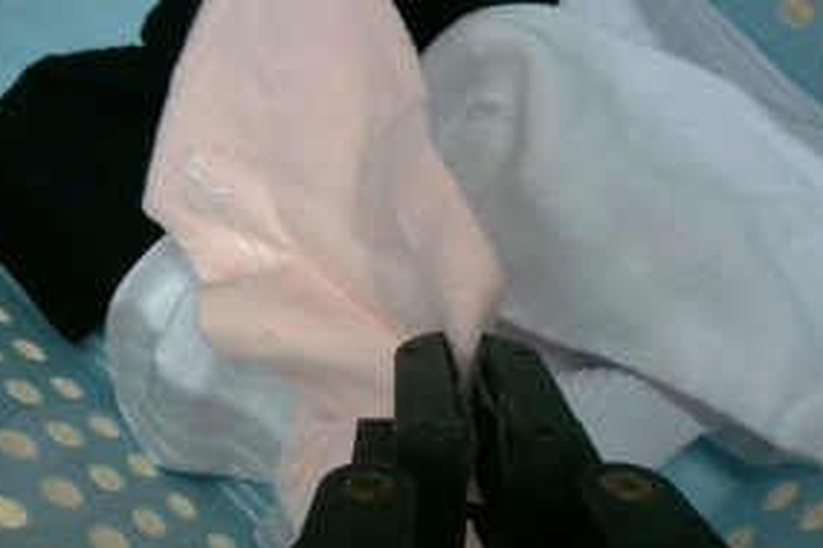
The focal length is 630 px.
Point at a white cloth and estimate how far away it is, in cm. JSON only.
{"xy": [725, 239], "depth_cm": 14.3}
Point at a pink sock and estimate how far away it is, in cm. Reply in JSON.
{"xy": [302, 195], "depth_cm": 14.6}
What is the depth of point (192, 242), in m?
0.154
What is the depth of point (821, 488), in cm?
13.8
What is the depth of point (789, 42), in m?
0.158
